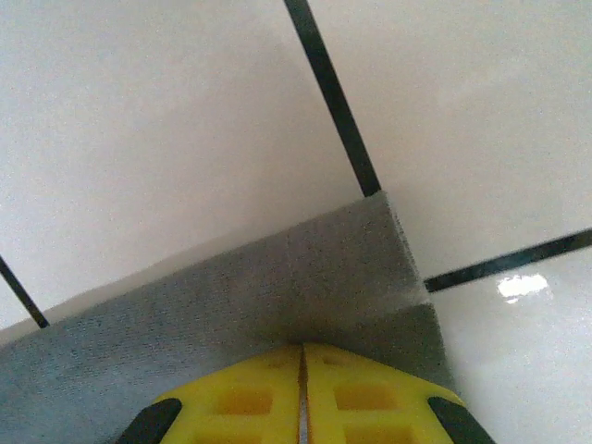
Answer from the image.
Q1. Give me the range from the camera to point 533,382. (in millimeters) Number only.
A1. 86

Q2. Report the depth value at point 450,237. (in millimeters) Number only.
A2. 77

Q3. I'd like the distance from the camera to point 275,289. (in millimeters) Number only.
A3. 85

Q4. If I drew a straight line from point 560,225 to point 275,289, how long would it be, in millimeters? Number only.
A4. 61

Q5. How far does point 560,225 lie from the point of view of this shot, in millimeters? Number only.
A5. 73

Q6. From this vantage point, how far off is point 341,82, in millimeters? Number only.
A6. 70

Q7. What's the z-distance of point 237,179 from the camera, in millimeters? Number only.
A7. 80

